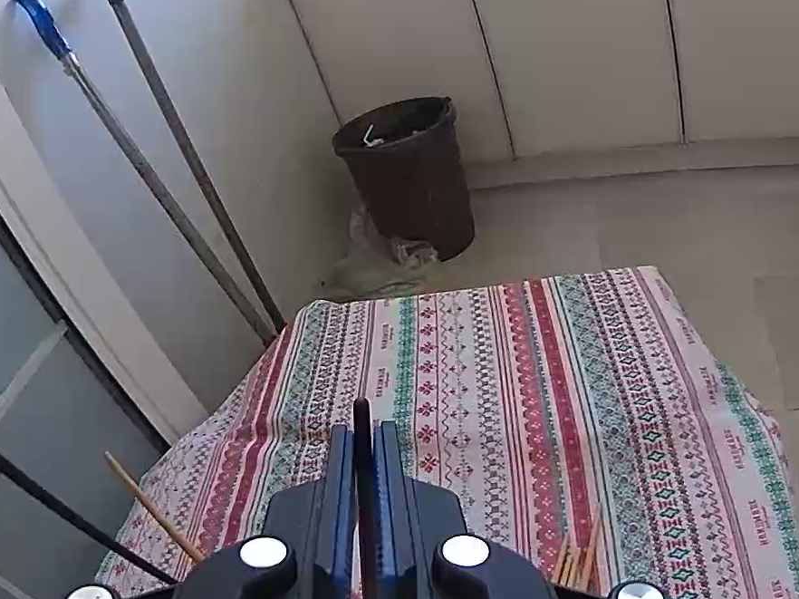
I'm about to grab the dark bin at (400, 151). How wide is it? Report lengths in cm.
21 centimeters
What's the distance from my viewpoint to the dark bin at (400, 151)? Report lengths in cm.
100 centimeters
